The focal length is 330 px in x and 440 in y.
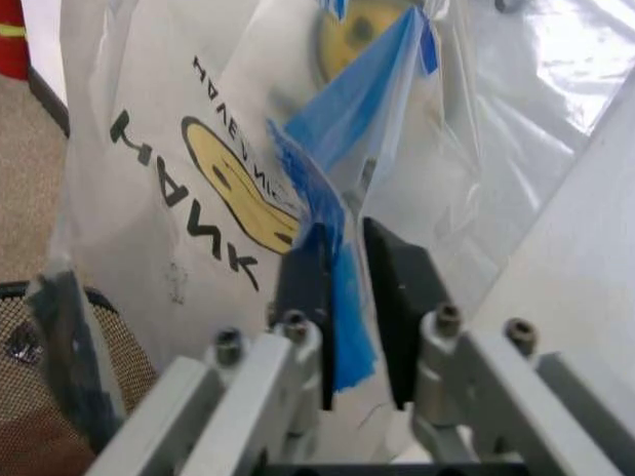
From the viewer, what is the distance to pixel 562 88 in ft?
0.736

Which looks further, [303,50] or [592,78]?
[303,50]

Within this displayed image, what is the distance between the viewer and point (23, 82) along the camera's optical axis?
77.5 centimetres

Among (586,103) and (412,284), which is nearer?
(412,284)

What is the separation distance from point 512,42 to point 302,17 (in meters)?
0.175

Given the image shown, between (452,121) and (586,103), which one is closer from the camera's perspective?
(586,103)

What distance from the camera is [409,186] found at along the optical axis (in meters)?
0.300

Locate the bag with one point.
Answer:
(172, 147)

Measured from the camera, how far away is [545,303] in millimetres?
290

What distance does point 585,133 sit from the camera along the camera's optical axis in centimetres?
22.6

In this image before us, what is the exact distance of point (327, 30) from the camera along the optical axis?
11.77 inches

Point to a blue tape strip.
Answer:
(348,322)

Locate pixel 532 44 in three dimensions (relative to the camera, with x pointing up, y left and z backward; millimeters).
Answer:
(98, -146, -226)

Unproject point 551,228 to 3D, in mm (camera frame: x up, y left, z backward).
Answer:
(6, -191, -272)

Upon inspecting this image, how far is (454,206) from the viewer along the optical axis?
11.14 inches

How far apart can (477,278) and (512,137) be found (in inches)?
3.64

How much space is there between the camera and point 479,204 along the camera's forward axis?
0.894ft

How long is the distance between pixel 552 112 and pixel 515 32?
0.160 ft

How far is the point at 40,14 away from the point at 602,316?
0.947 m
